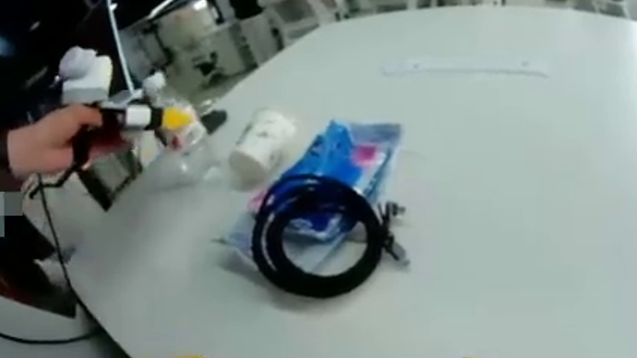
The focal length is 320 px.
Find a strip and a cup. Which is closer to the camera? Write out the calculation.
Strip: pixel (460, 68), depth ≈ 46.9 cm
Cup: pixel (258, 146), depth ≈ 37.6 cm
Comparison: 37.6 < 46.9
Closer: cup
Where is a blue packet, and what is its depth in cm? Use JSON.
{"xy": [348, 168], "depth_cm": 32.3}
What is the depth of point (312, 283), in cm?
24.0
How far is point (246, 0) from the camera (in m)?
2.852
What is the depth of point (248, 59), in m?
3.683
